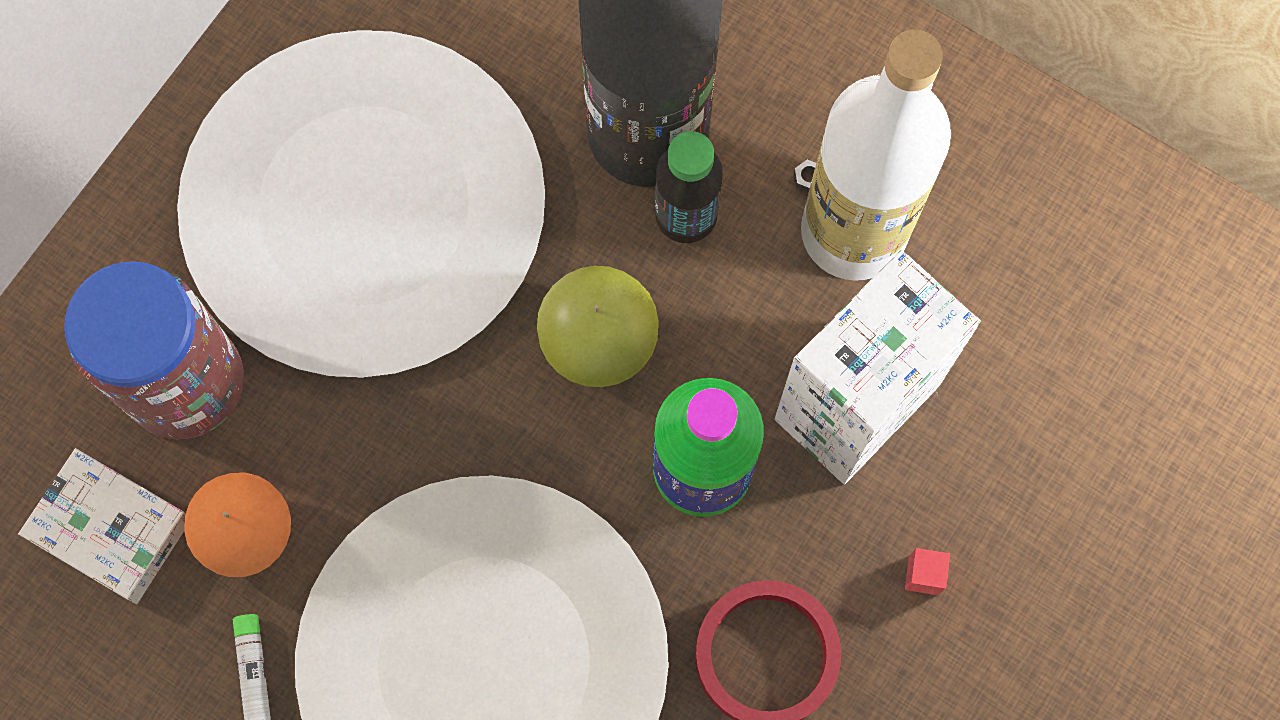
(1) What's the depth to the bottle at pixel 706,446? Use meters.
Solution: 1.15
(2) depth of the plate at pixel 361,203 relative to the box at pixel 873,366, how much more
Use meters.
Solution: 0.20
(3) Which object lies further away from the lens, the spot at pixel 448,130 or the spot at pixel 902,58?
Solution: spot at pixel 448,130
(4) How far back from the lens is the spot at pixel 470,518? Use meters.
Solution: 1.27
